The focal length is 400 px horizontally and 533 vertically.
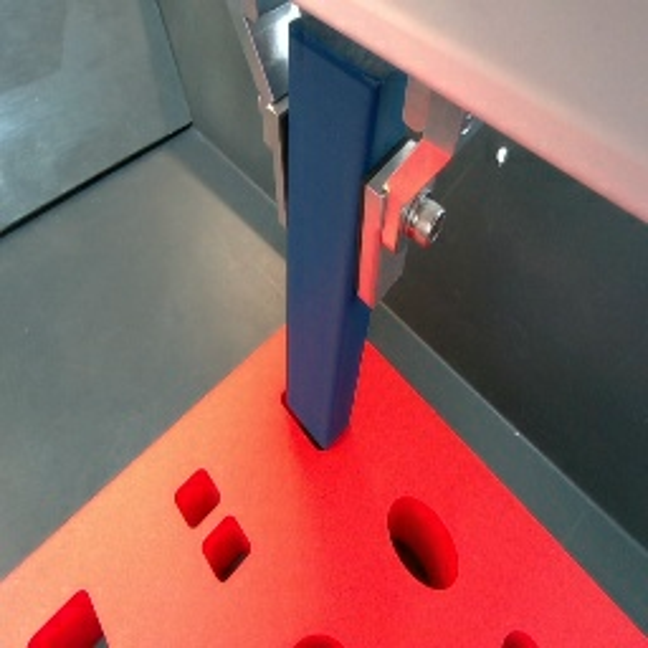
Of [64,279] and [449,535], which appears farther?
[64,279]

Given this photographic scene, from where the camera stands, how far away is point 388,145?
0.377 feet

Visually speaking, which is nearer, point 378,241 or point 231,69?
point 378,241

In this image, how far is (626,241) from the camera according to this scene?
204mm

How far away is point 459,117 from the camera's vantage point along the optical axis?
3.64 inches

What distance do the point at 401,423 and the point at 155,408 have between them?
6.65 inches

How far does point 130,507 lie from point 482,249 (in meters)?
0.235

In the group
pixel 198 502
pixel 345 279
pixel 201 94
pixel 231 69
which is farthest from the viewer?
pixel 201 94

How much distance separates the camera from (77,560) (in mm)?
181

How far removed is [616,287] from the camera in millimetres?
212

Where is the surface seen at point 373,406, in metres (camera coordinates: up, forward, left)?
(-0.035, 0.223, -0.032)

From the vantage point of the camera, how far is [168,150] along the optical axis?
16.48 inches

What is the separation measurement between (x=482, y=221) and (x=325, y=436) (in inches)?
5.80

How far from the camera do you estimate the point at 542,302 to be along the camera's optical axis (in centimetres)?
24.0

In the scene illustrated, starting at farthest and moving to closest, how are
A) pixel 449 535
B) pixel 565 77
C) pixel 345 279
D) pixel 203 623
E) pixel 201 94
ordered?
pixel 201 94, pixel 449 535, pixel 203 623, pixel 345 279, pixel 565 77

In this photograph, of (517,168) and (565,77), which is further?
(517,168)

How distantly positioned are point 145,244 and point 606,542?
0.381 m

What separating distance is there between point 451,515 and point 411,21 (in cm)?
17.4

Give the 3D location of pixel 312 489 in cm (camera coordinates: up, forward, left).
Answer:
(-6.3, 20.0, 0.2)

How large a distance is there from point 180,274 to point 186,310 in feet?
0.104

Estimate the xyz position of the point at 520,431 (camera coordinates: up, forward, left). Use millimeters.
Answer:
(-56, 270, -140)

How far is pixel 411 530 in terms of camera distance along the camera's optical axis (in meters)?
0.213

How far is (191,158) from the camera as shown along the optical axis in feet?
1.357
